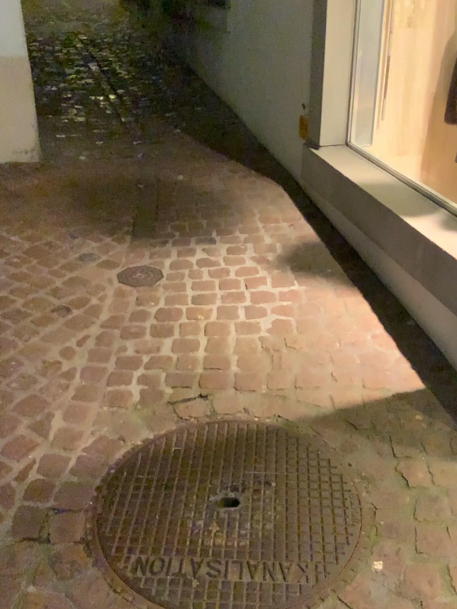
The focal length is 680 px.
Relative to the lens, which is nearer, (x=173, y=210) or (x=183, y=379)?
(x=183, y=379)

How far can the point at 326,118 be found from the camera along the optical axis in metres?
3.30

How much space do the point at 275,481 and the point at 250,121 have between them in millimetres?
3194

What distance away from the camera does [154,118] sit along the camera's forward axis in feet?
16.2

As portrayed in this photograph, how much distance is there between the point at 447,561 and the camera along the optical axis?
157 cm

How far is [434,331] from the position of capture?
7.73ft

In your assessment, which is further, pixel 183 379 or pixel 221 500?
pixel 183 379

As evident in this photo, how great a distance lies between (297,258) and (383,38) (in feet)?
3.90

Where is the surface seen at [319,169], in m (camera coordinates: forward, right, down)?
(3.26, 0.44, -0.64)

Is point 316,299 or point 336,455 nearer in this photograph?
point 336,455

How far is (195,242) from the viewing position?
10.3ft

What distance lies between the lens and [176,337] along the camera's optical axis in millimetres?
2453

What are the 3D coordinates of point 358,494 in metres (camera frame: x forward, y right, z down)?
(1.78, 0.34, 0.50)

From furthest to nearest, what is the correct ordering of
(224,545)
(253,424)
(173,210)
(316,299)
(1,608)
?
1. (173,210)
2. (316,299)
3. (253,424)
4. (224,545)
5. (1,608)

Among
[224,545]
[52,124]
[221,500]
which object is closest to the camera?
[224,545]

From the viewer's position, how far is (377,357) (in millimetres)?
2315

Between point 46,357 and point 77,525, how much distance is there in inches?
30.3

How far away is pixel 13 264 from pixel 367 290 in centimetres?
148

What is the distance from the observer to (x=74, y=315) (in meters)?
2.57

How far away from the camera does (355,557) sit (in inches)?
62.7

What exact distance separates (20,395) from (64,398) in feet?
0.46

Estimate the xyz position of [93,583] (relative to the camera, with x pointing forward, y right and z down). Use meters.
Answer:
(1.55, -0.31, 0.65)

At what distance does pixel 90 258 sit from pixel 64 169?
1152 millimetres
